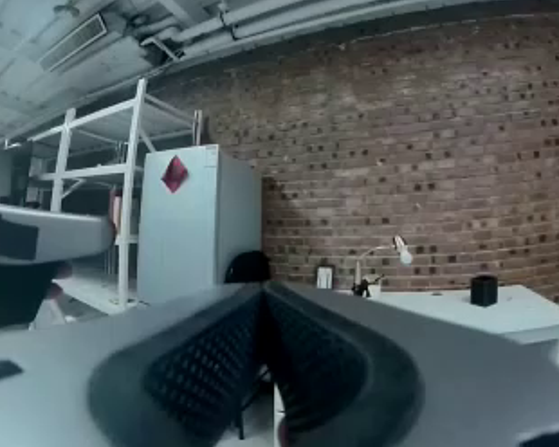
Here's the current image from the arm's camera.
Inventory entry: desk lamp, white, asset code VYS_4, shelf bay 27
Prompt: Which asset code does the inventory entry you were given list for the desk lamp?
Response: VYS_4

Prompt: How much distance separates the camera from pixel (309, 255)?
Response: 172 cm or so.

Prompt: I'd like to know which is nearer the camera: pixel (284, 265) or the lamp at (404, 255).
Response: The lamp at (404, 255), by the look of it.

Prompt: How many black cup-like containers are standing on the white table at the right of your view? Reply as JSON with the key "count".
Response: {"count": 1}

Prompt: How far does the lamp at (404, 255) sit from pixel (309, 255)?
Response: That's roughly 66 cm.

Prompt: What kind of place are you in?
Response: An indoor workspace with a brick wall, exposed ceiling pipes and white furniture.

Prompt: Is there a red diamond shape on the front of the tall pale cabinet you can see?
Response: Yes, there is.

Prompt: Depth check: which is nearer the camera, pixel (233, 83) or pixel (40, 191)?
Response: I'd say pixel (233, 83).

